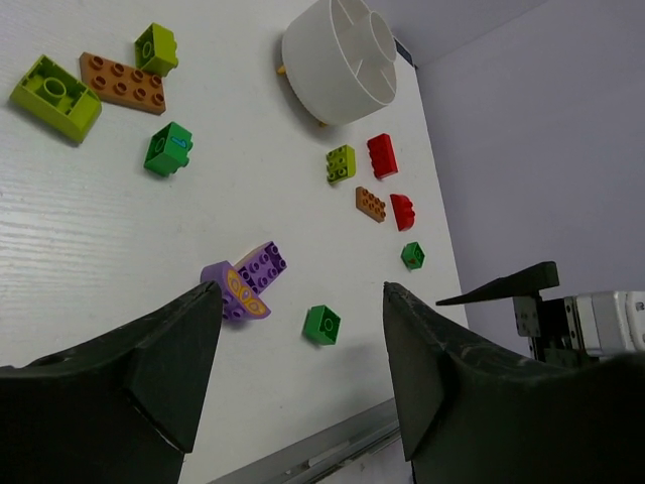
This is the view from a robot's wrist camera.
### First claim: the green brick @ (320, 323) is not nearer the camera than the yellow-green lego @ (50, 93). Second claim: the yellow-green lego @ (50, 93) is not nearer the camera than the green brick @ (320, 323). Which is mistaken, the second claim or the first claim?
the second claim

### In a left-right flipped copy of this image, is the orange lego @ (119, 85) to the right or left of the gripper?
right

### Suppose I flip the picture like a mirror. Where does the green brick @ (320, 323) land relative to the yellow-green lego @ (50, 93): left or right?
left

### If the items were numbered upward starting from the bottom of the picture, which of the green brick @ (320, 323) or the orange lego @ (119, 85) gets the smaller number?
the green brick

### If the arm adds an item to the left end of the row formed by the green brick @ (320, 323) and the orange lego @ (119, 85), which one does it go next to, the green brick @ (320, 323) or the orange lego @ (119, 85)?
the orange lego

### To bring the yellow-green lego @ (50, 93) to the middle of the view, should the viewport pan right or left?
left

